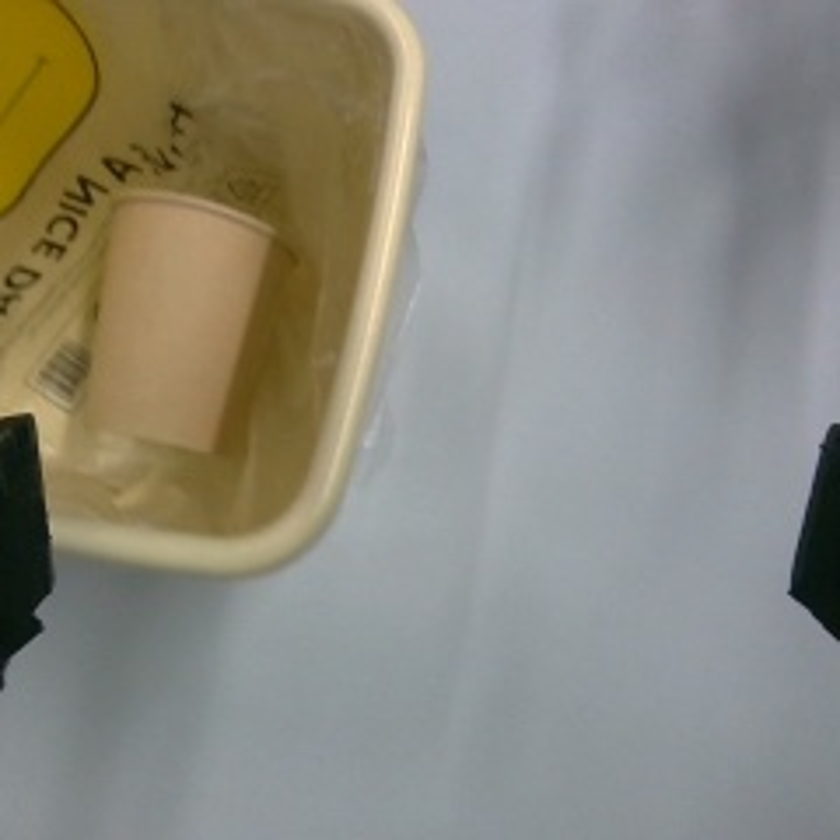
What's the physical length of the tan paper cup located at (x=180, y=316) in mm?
82
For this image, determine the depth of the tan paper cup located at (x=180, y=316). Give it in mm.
256
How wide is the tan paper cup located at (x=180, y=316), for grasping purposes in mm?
52
